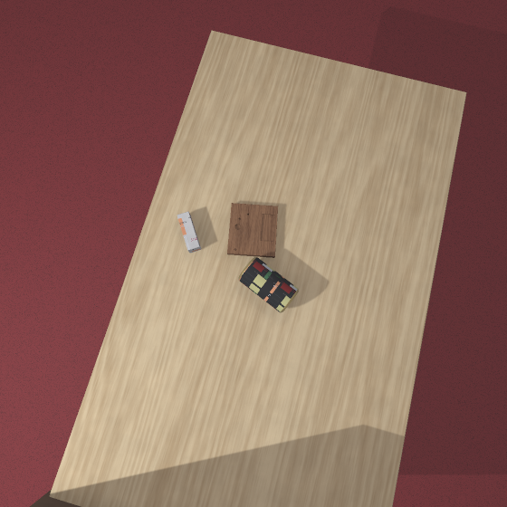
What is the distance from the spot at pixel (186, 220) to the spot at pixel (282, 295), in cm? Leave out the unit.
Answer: 28
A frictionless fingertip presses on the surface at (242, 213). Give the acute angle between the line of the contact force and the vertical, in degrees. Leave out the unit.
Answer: 1
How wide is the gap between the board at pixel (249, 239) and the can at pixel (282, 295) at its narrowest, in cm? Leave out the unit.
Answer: 1
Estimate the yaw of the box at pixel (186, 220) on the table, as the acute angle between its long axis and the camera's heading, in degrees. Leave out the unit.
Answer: 20
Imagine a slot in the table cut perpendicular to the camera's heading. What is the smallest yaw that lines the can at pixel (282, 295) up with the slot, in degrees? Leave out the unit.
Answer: 38
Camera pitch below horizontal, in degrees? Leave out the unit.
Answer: 78
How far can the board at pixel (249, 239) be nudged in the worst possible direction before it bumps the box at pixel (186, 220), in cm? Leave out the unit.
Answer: 6
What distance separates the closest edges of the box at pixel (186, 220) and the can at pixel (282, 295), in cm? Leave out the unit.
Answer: 11
